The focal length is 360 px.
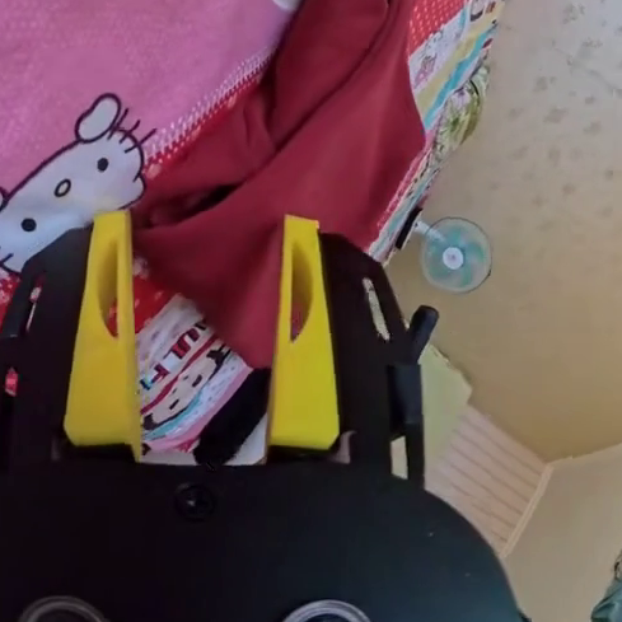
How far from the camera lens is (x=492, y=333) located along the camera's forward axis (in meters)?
2.220

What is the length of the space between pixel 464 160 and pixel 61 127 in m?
1.733

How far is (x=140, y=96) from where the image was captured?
11.4 cm

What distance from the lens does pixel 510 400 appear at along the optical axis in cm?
258.5

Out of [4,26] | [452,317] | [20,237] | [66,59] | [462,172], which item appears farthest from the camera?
[452,317]

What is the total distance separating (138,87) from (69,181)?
0.159ft

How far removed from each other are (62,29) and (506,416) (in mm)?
3312

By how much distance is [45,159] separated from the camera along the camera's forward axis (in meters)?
0.096

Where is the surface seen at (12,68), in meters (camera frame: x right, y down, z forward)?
(-0.088, -0.070, 0.063)

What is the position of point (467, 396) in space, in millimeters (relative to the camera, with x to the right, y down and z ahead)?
(1202, 678, 2684)

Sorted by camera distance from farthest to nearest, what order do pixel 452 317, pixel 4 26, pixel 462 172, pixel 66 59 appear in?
1. pixel 452 317
2. pixel 462 172
3. pixel 66 59
4. pixel 4 26

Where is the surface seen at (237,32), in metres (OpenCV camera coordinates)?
(-0.029, -0.133, 0.135)

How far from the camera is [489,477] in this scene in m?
2.768

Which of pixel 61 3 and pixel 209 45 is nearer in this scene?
pixel 61 3

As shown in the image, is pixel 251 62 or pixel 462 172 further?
pixel 462 172

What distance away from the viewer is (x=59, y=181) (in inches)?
4.23

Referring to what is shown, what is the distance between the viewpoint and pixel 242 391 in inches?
27.96

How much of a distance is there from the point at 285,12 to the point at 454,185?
1.703 m

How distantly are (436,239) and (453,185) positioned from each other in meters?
0.281

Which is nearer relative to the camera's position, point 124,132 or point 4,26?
point 4,26

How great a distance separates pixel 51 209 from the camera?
0.370 ft

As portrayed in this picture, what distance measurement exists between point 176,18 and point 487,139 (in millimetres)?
1625

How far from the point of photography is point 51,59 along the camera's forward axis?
0.072 meters
